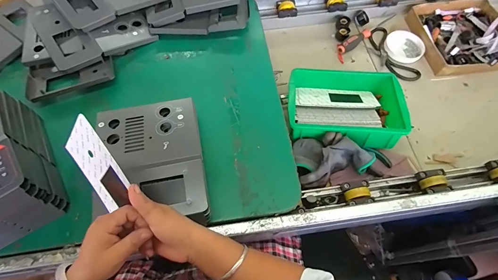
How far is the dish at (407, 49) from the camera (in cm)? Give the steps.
Edge pixels: (383, 46), (425, 46)
Physical span ~ 11.3 cm
Span in pixels = 425 - 383 = 42 px
Focal length ~ 280 px
Depth = focal length * physical span / span in pixels = 280 * 11.3 / 42 = 75.3 cm
